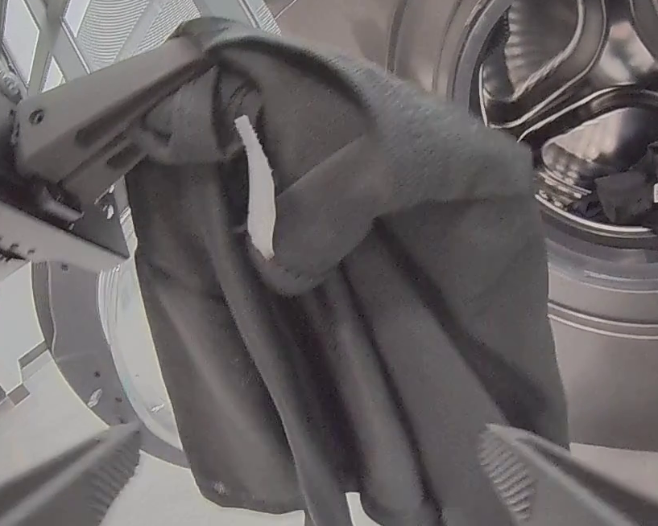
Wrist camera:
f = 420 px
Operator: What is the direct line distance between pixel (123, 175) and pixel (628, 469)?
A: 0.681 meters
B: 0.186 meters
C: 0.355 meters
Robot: A
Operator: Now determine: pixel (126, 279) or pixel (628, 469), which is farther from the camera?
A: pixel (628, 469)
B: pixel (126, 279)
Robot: A
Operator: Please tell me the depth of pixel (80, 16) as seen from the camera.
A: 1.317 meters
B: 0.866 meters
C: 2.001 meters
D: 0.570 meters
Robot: C
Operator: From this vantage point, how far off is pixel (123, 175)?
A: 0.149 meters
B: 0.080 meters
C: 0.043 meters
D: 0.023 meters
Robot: A
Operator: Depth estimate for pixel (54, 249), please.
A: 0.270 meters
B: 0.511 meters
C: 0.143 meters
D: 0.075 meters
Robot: C
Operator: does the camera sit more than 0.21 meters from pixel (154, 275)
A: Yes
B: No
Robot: B
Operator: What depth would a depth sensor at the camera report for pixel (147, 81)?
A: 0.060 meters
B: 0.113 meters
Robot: B
